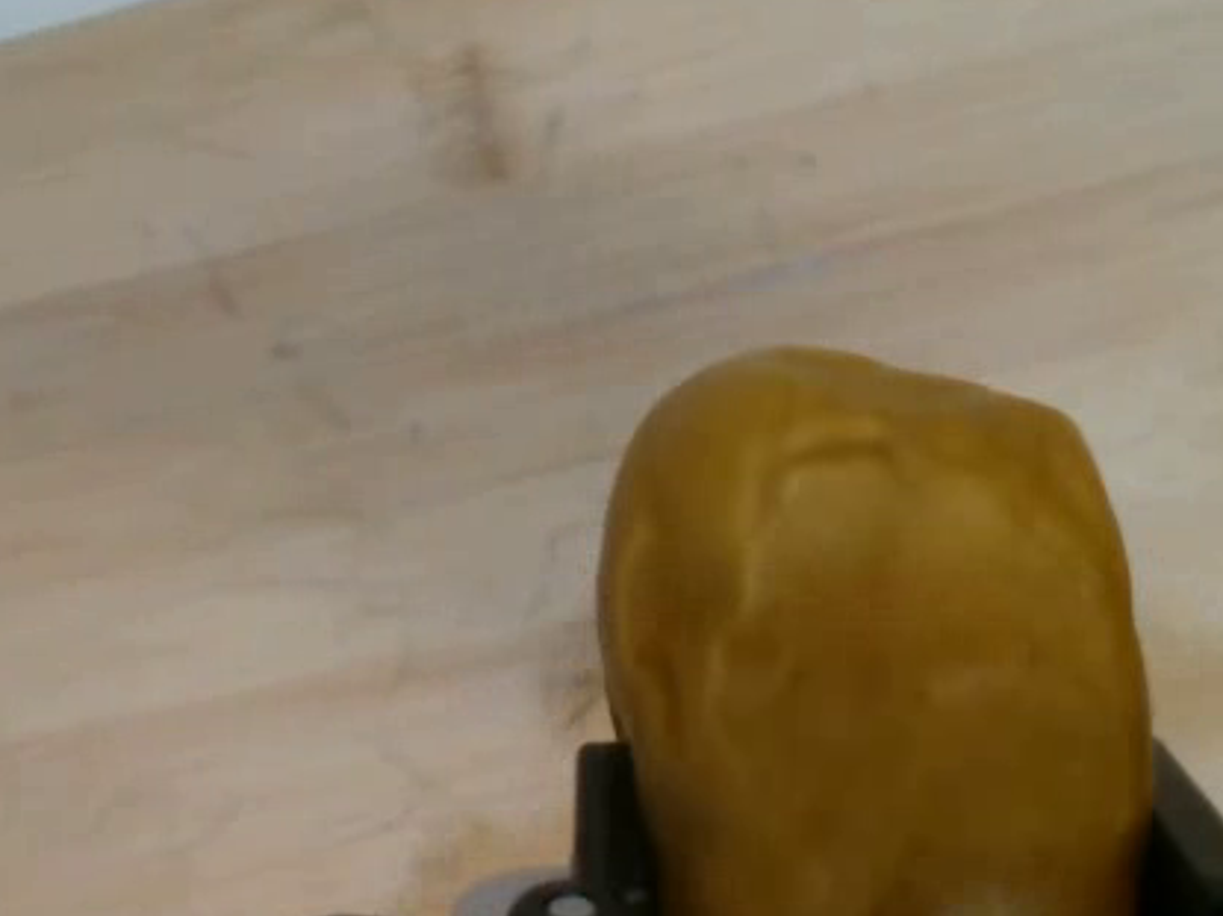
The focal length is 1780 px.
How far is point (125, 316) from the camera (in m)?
0.298
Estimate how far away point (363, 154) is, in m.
0.290
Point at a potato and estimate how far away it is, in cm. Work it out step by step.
Pixel: (876, 687)
Edges: (620, 730), (1147, 730)
Apparent size = 1147 - 620 = 527 px
True size ≈ 4.5 cm
Distance = focal length × true size / apparent size = 1780 × 4.5 / 527 = 15.2 cm
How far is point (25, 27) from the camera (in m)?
0.318
